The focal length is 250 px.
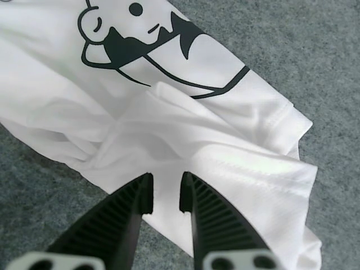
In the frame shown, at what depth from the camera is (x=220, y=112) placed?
16.8 centimetres

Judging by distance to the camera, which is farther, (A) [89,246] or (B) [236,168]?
(B) [236,168]

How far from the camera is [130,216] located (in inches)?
3.82

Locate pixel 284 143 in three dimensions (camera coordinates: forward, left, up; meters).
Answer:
(0.165, -0.065, -0.006)

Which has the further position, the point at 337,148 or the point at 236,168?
the point at 337,148

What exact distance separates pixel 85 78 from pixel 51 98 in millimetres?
25

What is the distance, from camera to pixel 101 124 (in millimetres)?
148

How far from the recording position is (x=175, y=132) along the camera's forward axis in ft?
0.48

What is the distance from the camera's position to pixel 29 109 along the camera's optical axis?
14.5 centimetres

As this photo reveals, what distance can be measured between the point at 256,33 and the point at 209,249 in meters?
0.16

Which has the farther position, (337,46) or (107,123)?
(337,46)

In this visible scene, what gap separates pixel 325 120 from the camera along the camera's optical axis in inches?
7.30

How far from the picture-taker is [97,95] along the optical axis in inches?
6.16

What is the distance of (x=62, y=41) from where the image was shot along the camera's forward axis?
169mm

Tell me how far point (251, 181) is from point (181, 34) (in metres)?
0.11

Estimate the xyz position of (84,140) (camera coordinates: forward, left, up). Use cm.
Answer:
(14.7, 5.7, -0.3)

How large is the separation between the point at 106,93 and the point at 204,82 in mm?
64

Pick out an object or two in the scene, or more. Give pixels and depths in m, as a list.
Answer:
- white shirt (225, 112): 0.169 m
- grey carpet (315, 46): 0.196 m
